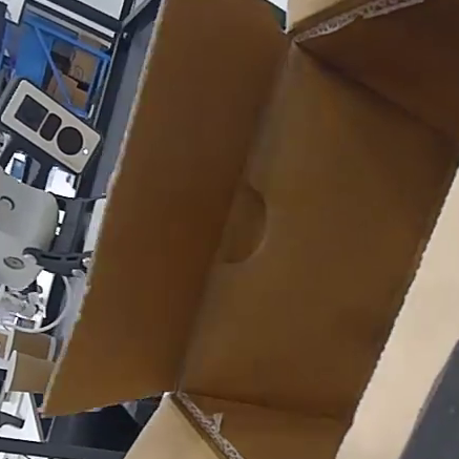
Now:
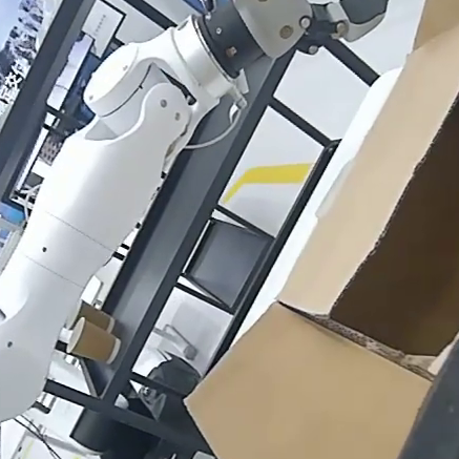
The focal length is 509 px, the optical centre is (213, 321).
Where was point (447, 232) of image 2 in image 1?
[378, 253]
